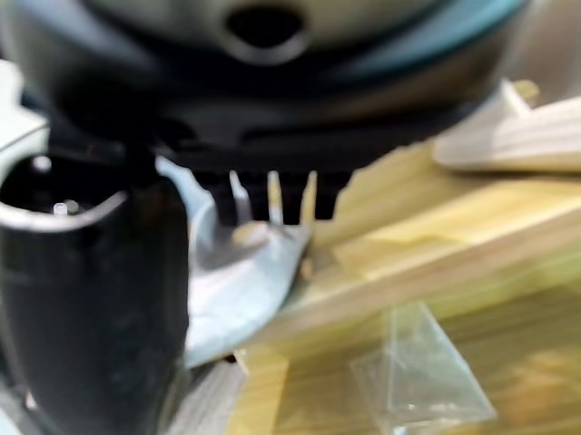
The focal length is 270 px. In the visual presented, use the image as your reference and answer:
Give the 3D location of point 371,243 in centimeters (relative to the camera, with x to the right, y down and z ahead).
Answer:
(4.7, 0.9, 15.6)

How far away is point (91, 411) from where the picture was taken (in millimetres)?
79

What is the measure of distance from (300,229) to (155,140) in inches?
4.86

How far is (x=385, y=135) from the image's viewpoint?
0.193 feet

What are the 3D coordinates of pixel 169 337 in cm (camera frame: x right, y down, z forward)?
(-4.0, 3.7, 9.1)

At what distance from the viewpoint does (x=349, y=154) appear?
0.066m

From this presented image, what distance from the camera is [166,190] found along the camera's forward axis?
0.073 metres

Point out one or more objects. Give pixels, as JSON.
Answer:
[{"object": "grey slipper", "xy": [245, 272]}]

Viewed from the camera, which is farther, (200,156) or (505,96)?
(505,96)

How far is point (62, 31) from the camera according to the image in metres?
0.041

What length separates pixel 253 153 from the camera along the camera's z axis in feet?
0.212

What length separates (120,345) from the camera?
75 millimetres

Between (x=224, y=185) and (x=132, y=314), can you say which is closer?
(x=132, y=314)

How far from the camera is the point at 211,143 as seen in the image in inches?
2.37

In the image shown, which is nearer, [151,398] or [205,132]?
[205,132]

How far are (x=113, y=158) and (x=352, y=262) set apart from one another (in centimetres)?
11.9

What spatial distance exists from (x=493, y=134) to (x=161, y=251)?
6.24 inches
